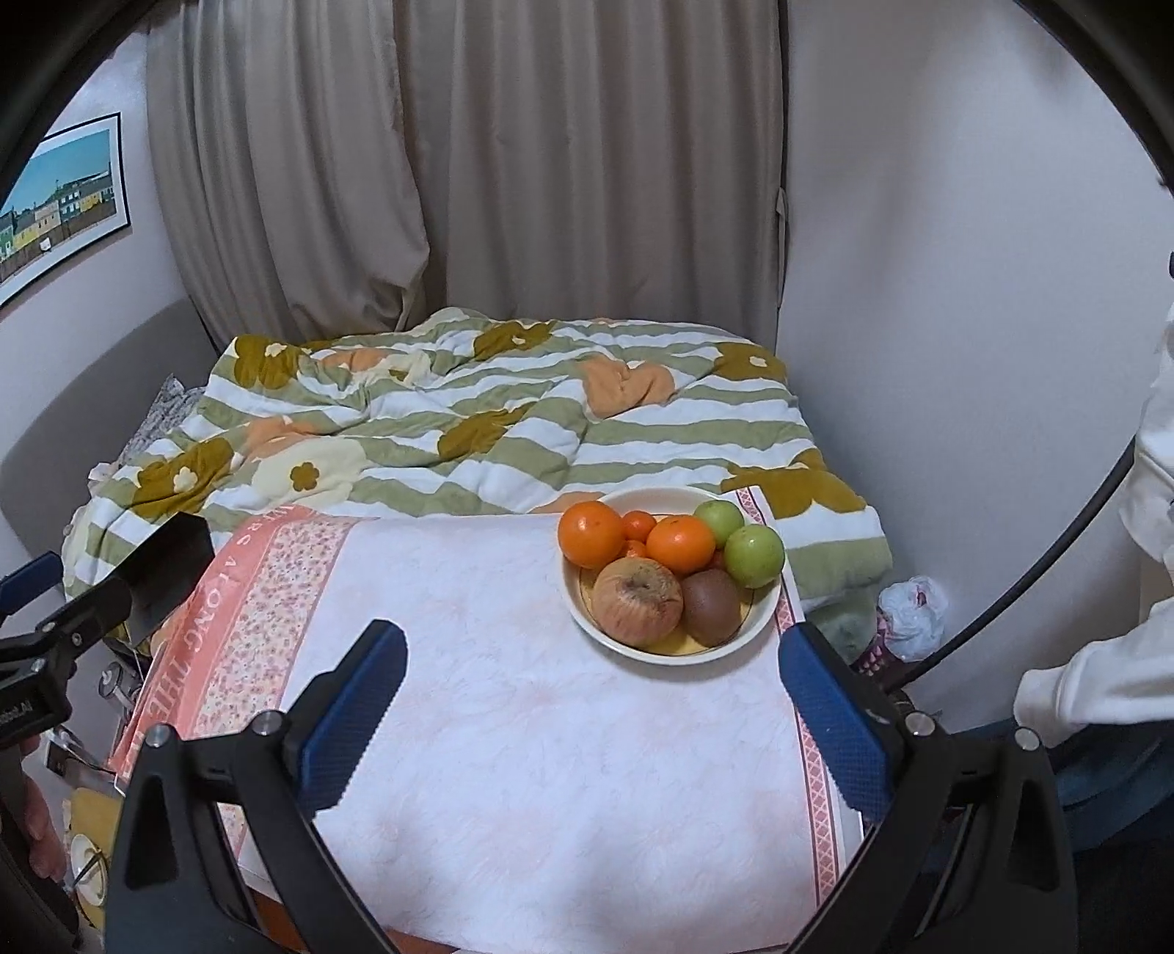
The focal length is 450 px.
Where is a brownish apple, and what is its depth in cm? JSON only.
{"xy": [637, 599], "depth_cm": 32.1}
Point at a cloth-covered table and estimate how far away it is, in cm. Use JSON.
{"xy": [513, 719], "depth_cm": 32.1}
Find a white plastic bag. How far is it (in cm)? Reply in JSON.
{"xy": [910, 606], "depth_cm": 64.3}
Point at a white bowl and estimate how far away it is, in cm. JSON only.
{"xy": [768, 613], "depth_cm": 34.3}
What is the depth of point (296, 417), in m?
0.921
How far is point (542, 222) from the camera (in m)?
1.210
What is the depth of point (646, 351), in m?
1.140
